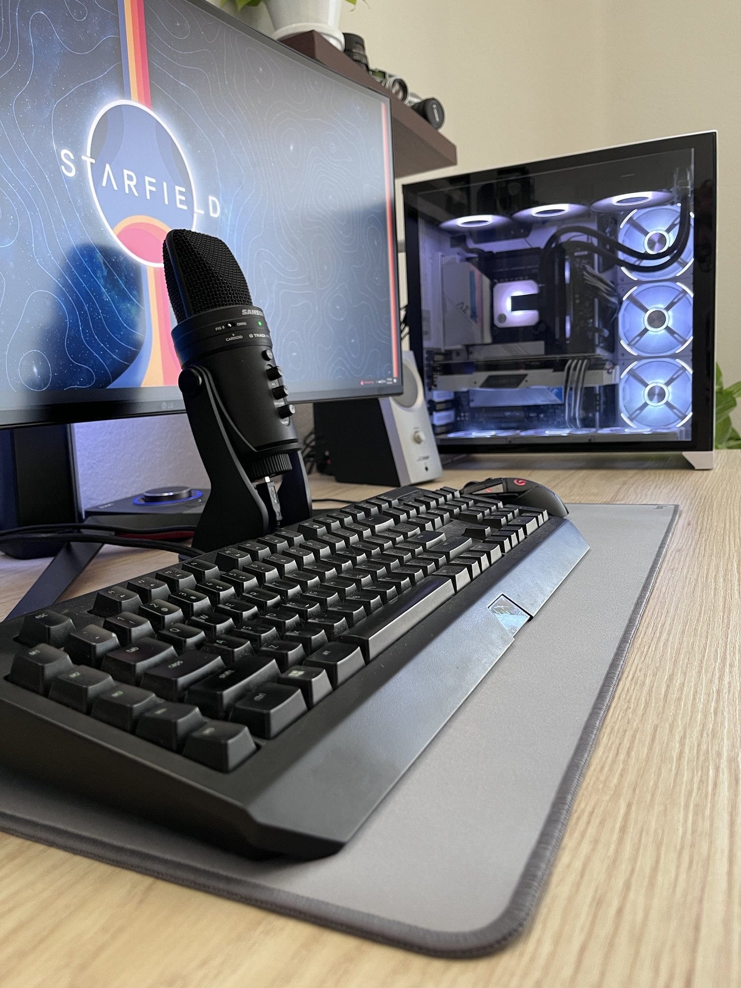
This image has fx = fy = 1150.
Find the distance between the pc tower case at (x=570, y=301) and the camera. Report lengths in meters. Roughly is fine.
Roughly 1.55 meters.
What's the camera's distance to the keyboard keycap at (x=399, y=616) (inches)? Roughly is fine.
Somewhere near 26 inches.
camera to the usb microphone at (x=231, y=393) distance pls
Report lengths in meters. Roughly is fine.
Close to 0.88 meters.
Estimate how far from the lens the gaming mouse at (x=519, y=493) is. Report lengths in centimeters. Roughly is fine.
The camera is 100 centimeters from the gaming mouse at (x=519, y=493).
